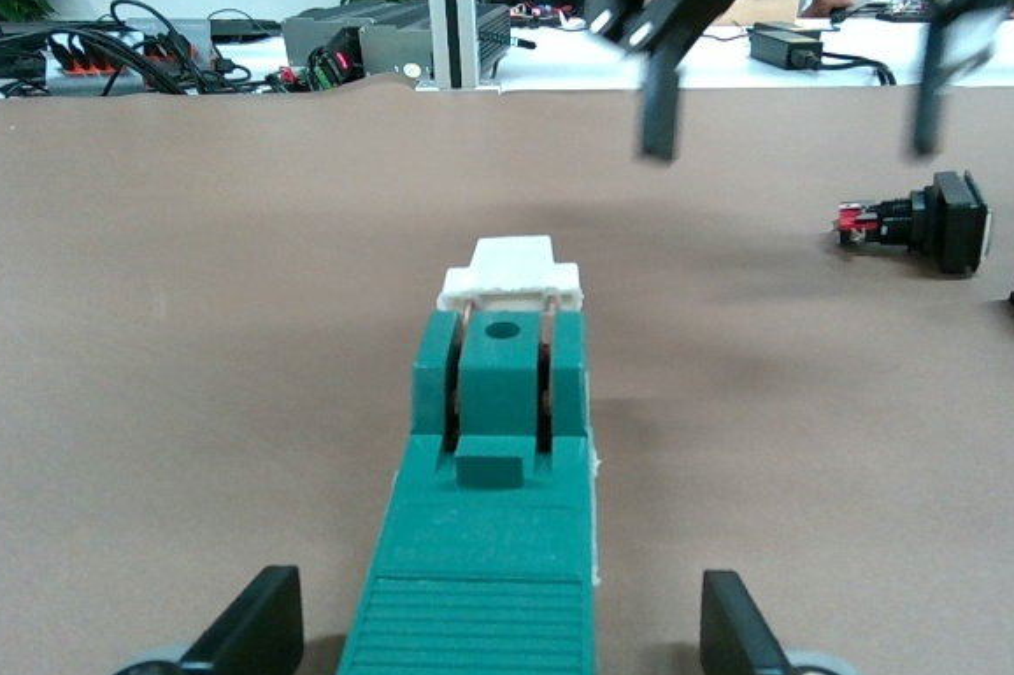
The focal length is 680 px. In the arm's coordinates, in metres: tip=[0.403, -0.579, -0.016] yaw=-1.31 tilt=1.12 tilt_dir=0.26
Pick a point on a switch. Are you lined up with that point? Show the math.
Switch: at (495, 519)
Going straight down, the gripper lands at: (501, 608)
Offset right in the image ≈ 0.000 m
Offset up in the image ≈ -0.010 m (measured in the arm's xy plane; from this camera angle, the point appears above the landing spot)
Image right, in the arm's axes = (cos(yaw), sin(yaw)) = (cos(-1.31), sin(-1.31)) = (0.258, -0.966)
Image up, in the arm's axes = (-sin(yaw), cos(yaw)) = (0.966, 0.258)
Move = offset right × image right + offset up × image up = 0.000 × (0.258, -0.966) + (-0.010) × (0.966, 0.258) = (-0.010, -0.003) m
Goal = tip + move = (0.403, -0.579) + (-0.010, -0.003) = (0.393, -0.582) m
Length of the move = √((-0.010)² + (-0.003)²) = 0.010 m
Lined up (within 0.02 m)? 0.010 < 0.02, so yes
